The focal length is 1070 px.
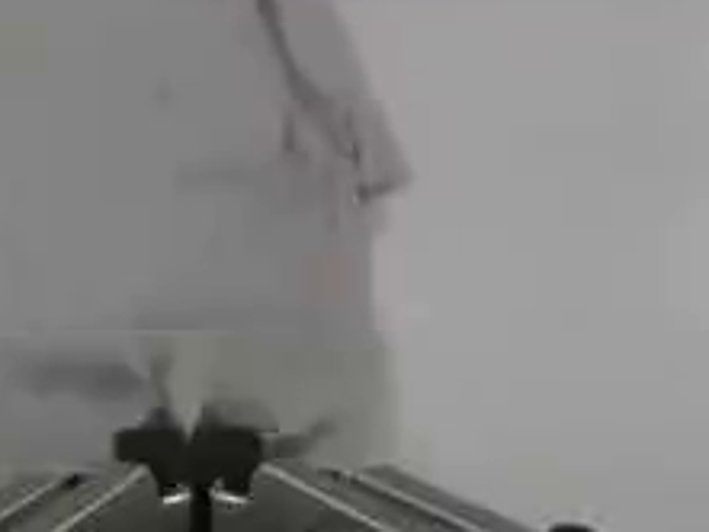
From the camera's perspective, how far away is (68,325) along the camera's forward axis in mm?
323

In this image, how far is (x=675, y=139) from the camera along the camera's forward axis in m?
0.49

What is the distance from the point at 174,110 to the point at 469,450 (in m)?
0.22

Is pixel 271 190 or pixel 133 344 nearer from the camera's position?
pixel 133 344

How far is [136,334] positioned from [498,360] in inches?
4.43

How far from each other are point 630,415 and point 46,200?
210 millimetres

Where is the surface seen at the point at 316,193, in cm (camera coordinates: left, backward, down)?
(1.6, -41.1, -2.8)

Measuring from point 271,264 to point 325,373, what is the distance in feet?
0.19

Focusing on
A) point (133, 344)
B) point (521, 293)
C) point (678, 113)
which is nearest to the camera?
point (133, 344)

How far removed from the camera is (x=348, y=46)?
53.7 centimetres

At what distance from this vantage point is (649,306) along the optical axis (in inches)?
14.94

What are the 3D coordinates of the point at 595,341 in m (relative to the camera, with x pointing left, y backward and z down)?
(-0.074, -0.359, 0.024)

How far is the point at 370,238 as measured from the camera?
39.0 centimetres

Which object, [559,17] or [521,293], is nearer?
[521,293]

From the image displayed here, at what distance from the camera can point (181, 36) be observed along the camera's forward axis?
523 millimetres

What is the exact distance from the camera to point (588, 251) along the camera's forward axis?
1.327ft

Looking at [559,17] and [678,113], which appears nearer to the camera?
[678,113]

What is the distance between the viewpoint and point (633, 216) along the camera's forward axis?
1.409ft

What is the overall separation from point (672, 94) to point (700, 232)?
130 millimetres

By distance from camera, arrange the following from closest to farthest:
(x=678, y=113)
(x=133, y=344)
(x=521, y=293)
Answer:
1. (x=133, y=344)
2. (x=521, y=293)
3. (x=678, y=113)

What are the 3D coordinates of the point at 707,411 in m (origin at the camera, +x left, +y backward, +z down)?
(-0.101, -0.337, 0.042)

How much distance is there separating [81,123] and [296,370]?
17.4cm

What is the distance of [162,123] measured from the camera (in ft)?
1.46
